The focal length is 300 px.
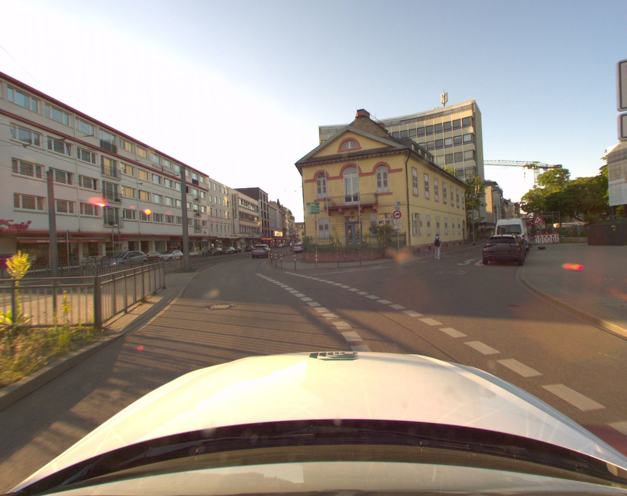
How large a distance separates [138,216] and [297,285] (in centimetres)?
3769

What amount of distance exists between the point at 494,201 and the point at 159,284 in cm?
8130

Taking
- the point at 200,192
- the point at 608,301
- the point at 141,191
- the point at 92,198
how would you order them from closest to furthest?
1. the point at 608,301
2. the point at 92,198
3. the point at 141,191
4. the point at 200,192

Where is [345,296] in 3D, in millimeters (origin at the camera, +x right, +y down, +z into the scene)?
(899, 1274, 7954)

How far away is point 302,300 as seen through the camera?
7.56 meters

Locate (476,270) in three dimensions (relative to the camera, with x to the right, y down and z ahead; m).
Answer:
(6.67, 0.90, 11.74)

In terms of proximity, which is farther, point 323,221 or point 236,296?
point 323,221

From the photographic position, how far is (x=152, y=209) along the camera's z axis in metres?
43.1

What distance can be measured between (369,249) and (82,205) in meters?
30.4

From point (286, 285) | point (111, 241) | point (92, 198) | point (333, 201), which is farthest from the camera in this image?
point (111, 241)

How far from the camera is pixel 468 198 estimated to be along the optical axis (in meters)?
47.0

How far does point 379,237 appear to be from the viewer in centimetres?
2579

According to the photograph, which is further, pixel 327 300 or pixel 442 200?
pixel 442 200

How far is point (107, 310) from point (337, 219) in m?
21.7

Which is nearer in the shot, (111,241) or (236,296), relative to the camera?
(236,296)

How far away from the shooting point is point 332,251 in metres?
20.4

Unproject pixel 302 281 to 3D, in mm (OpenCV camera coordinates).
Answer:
(-389, 1237, 11283)

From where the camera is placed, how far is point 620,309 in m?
5.10

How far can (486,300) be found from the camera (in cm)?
664

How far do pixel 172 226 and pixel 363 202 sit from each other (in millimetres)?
34548

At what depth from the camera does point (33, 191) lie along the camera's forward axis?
26.8m

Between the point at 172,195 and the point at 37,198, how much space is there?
21.4m

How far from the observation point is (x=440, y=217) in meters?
33.1
